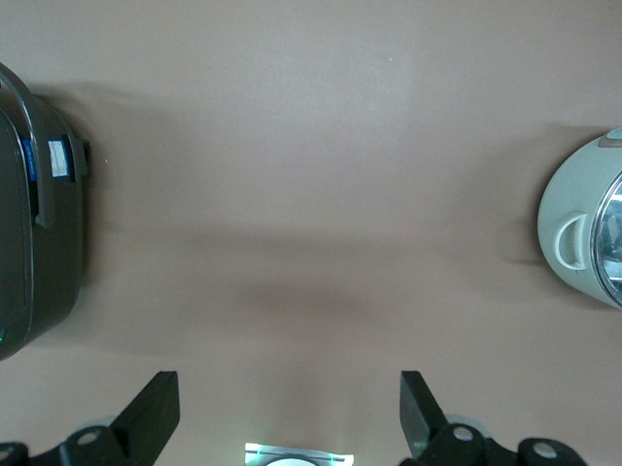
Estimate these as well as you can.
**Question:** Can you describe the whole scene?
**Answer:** A plain, beige-grey surface fills most of the view, with soft shadows across it. A dark, rounded object with a handle and a small blue and white label is cut off at the left edge, and a pale green, rounded object with a clear front and a handle is cut off at the right. Two black gripper fingers reach in from the bottom, with a small pale, shiny item partly visible between them.

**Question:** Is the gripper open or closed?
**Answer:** It is open.

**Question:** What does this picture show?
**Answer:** It shows a robot gripper's view of a plain, pale surface with a dark, handled object on the left and a pale green, rounded one on the right.

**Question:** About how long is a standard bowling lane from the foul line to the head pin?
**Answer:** It is 60 feet long, or about 18.3 metres.

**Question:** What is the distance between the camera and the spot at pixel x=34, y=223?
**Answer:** around 43.1cm

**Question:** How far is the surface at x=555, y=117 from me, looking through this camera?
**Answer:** around 53.8cm

